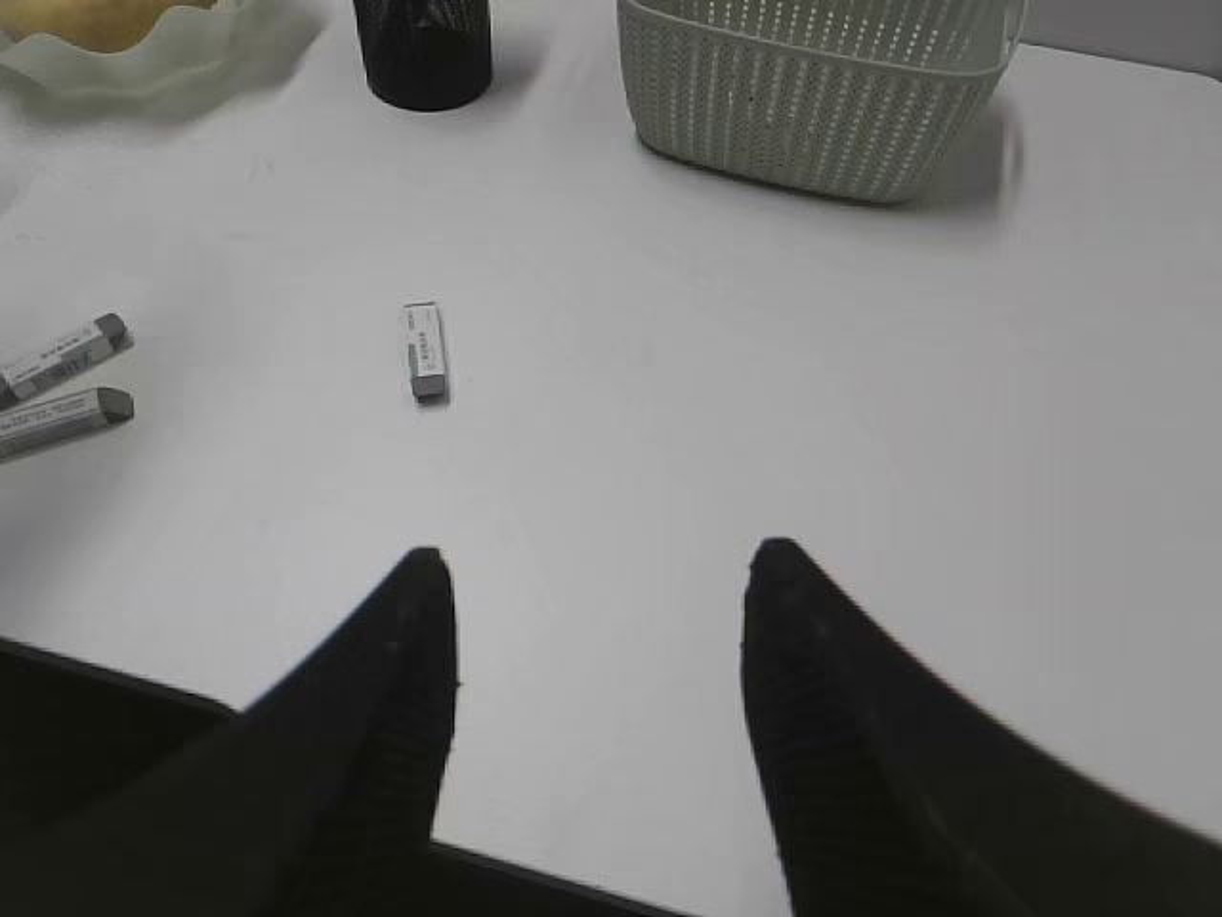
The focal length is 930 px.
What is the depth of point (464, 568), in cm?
36.4
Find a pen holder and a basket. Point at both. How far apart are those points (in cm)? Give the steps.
Pen holder: pixel (422, 46), depth ≈ 52.6 cm
Basket: pixel (823, 86), depth ≈ 44.9 cm
Difference across the image ≈ 21.3 cm
Depth difference = 52.6 - 44.9 = 7.7 cm
Straight-line distance = √(difference across the image² + depth difference²) = √(21.3² + 7.7²) = 22.6 cm
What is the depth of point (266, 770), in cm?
7.1
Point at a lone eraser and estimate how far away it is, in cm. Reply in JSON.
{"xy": [422, 352], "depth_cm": 41.3}
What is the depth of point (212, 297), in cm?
44.7
